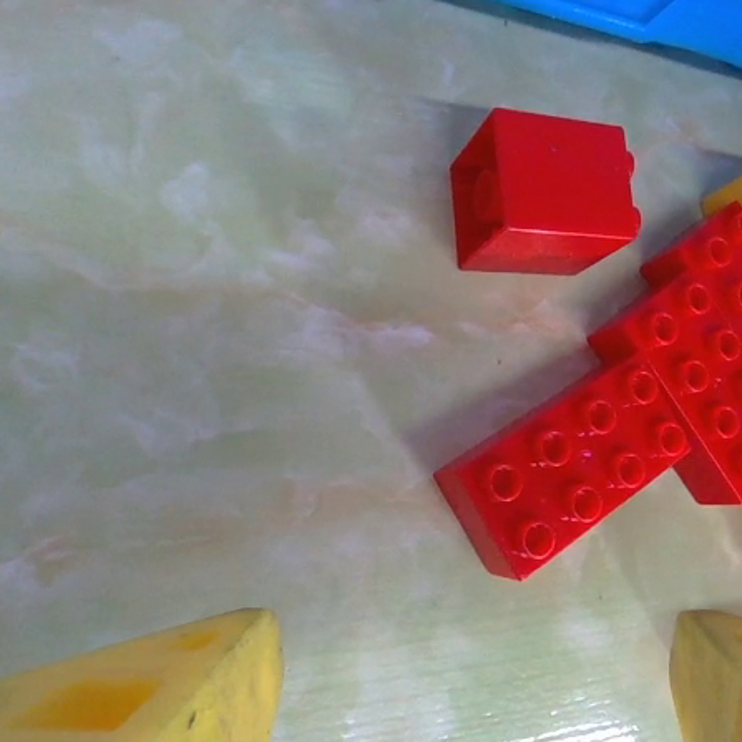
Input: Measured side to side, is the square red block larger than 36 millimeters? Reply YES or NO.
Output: YES.
